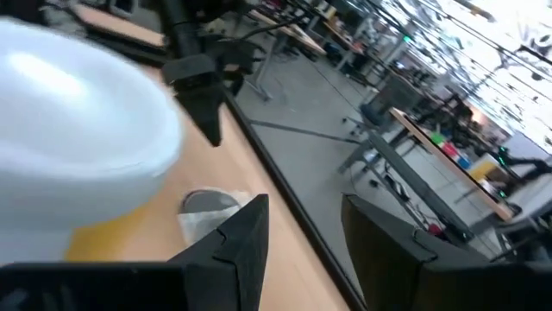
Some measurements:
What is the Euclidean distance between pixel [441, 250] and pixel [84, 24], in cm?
That's roughly 64.5 centimeters.
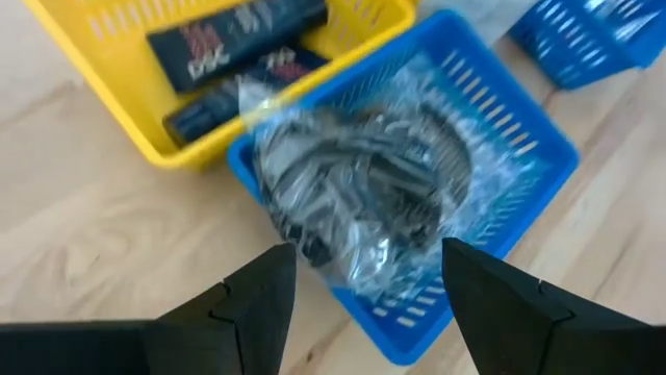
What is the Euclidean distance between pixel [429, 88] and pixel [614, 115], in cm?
That's roughly 19.9 centimeters.
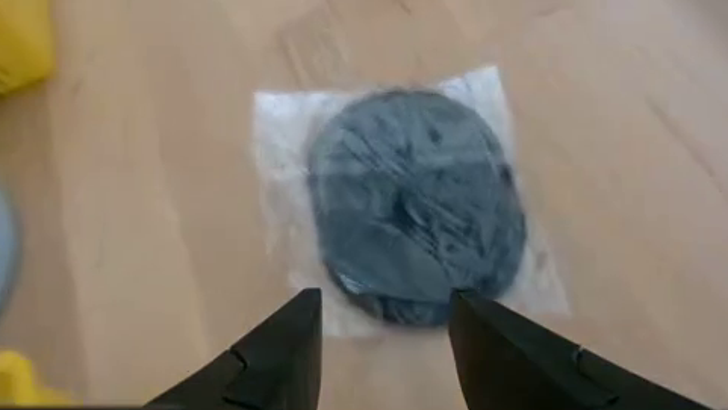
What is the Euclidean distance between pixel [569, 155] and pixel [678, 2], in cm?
That's roughly 9.3 centimeters.
